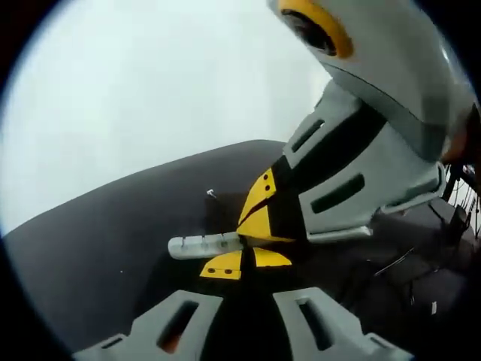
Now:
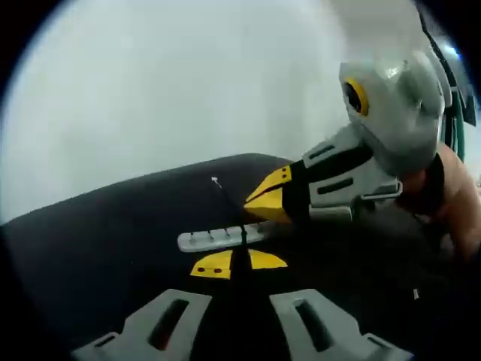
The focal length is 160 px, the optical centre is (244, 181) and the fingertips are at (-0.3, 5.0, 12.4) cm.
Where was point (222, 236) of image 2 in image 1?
[218, 242]
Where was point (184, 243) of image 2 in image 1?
[176, 249]
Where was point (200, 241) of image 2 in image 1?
[193, 248]
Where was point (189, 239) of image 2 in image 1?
[181, 245]
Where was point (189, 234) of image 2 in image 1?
[180, 239]
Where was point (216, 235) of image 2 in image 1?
[210, 241]
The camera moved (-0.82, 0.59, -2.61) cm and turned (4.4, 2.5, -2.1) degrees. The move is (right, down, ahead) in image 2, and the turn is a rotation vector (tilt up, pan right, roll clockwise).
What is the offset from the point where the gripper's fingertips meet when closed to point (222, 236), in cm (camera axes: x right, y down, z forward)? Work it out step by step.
Match in image 1: (218, 242)
Lens distortion: small
Without the rotation = (218, 242) rotated by (-4.4, -2.5, 2.1) degrees = (207, 256)
Disparity in y = 256 - 236 = 20 px
Pixels from centre = 256 - 181 = 75 px
Depth = (focal length * move down - pixels from centre * move ahead) / disparity = (160 * 0.59 - 75 * (-2.61)) / 20 = (94.4 - (-195.75)) / 20 = 290.15 / 20 = 14.5 cm
Right of the camera ~ -2.0 cm
Down from the camera ~ 5.3 cm
Offset = (right, down, depth) - fingertips = (-2.0, 5.3, 14.5) - (-0.3, 5.0, 12.4) = (-1.7, 0.3, 2.1) cm
Between the fingers? no
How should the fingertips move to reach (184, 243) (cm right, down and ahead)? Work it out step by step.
Match in image 1: (176, 249)
Lens distortion: too large to triangulate
Estimated depth ~ 13.4 cm
Right of the camera ~ -5.6 cm
Down from the camera ~ 5.8 cm
Offset = (right, down, depth) - fingertips = (-5.6, 5.8, 13.4) - (-0.3, 5.0, 12.4) = (-5.3, 0.8, 1.0) cm
Between the fingers? no
